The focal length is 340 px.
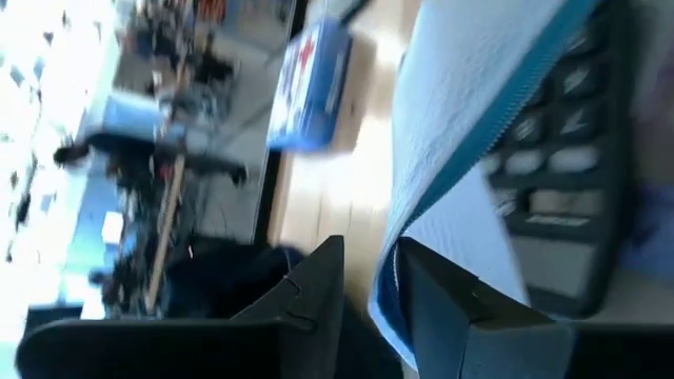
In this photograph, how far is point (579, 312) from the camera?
159mm

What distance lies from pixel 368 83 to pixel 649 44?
0.836ft

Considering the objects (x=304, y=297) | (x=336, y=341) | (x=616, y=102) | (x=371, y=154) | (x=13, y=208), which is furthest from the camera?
(x=13, y=208)

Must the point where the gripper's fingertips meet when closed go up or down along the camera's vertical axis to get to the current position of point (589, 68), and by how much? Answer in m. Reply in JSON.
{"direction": "up", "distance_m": 0.083}

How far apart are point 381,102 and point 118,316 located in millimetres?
3393

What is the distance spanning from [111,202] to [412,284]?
3.99 m

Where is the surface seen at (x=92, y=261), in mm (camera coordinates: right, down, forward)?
(-2403, 664, 3276)

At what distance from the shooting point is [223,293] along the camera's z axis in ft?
1.22

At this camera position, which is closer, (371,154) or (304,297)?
(304,297)

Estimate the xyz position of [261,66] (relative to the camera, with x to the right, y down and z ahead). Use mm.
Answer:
(-913, -1480, 3981)

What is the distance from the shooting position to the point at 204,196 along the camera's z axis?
351.9 centimetres

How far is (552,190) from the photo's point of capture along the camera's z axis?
0.18 meters

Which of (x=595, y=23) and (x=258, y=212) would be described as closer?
(x=595, y=23)

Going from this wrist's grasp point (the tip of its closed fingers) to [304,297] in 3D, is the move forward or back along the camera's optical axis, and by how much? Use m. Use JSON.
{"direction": "back", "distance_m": 0.045}

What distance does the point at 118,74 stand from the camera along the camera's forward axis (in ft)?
11.93

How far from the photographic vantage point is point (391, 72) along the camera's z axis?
0.35 metres

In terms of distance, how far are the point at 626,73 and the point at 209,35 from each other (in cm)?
430.6

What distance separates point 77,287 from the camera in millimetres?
3250

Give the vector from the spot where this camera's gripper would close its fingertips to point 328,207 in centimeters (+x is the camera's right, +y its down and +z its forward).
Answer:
(-2.4, -0.2, 29.7)

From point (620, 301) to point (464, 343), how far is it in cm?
14.5

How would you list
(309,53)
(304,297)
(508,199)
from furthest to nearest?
(309,53)
(508,199)
(304,297)

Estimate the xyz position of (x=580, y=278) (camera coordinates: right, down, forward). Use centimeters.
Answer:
(11.5, 4.1, 16.2)

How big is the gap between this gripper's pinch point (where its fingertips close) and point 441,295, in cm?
4.1

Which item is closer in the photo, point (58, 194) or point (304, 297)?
point (304, 297)

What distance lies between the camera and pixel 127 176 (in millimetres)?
3228

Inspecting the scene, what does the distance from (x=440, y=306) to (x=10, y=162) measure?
441.9cm

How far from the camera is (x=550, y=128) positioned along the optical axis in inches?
7.26
